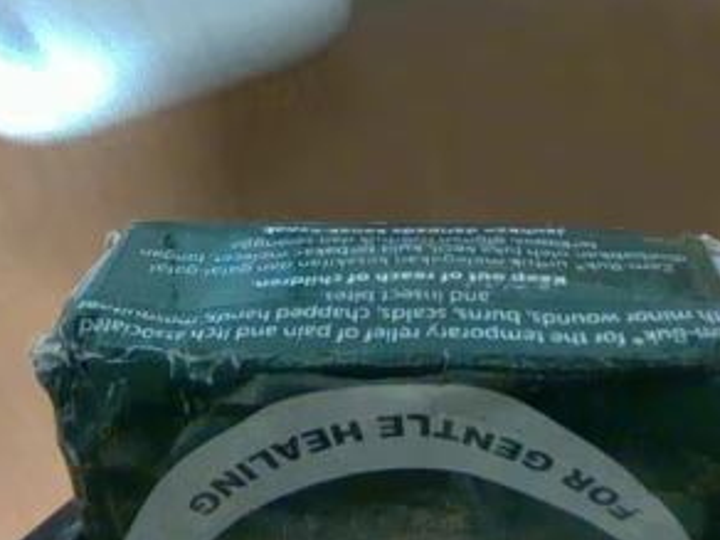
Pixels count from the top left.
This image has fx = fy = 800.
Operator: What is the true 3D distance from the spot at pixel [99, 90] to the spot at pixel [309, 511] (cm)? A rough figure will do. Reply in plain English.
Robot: Going straight from the spot at pixel [99, 90] to the spot at pixel [309, 511] covers 14 cm.
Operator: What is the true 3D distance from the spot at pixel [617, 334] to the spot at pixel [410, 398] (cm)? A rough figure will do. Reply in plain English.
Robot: Going straight from the spot at pixel [617, 334] to the spot at pixel [410, 398] covers 2 cm.
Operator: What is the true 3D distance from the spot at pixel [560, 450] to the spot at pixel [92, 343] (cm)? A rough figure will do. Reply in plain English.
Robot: Going straight from the spot at pixel [560, 450] to the spot at pixel [92, 343] covers 4 cm.
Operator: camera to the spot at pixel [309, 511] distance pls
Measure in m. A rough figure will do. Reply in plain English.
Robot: Seen from the camera, the spot at pixel [309, 511] lies at a depth of 0.07 m.
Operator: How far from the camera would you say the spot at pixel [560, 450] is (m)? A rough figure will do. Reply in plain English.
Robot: Measured from the camera, the spot at pixel [560, 450] is 0.07 m away.
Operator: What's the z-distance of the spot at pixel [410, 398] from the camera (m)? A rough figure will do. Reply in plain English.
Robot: The depth of the spot at pixel [410, 398] is 0.06 m.
